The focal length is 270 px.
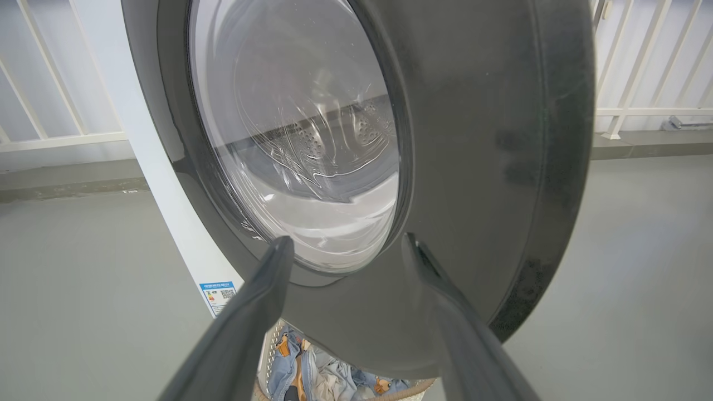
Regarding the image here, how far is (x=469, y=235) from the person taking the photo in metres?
0.130

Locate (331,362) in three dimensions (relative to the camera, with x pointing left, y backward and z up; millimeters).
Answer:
(42, -480, -291)

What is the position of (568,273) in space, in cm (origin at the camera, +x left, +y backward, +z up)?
(-54.1, -69.3, -19.9)

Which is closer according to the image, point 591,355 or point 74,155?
point 591,355

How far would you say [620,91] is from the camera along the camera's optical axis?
1.182 meters

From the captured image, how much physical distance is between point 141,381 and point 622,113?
6.268 feet

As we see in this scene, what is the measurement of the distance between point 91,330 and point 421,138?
0.852m

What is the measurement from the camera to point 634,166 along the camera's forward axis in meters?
1.187

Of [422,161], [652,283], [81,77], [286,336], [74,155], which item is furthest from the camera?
[74,155]

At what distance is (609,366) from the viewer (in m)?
0.492

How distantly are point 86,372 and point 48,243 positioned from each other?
64.7cm

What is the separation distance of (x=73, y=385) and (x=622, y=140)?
79.13 inches

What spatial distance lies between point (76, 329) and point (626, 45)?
6.726 ft

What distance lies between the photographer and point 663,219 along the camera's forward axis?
85.9 centimetres

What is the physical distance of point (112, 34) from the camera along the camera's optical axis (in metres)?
0.322

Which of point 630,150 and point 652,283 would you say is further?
point 630,150

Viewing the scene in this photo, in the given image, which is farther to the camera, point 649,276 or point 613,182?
point 613,182

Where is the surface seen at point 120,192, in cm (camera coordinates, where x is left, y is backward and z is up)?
(102.6, -118.4, 1.3)

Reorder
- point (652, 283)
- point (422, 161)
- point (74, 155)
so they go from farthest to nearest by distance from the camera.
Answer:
point (74, 155) → point (652, 283) → point (422, 161)

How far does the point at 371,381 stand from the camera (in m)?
0.441

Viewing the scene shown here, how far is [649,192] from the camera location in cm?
100.2

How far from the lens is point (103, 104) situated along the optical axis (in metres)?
1.052

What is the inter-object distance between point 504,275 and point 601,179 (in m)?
1.362
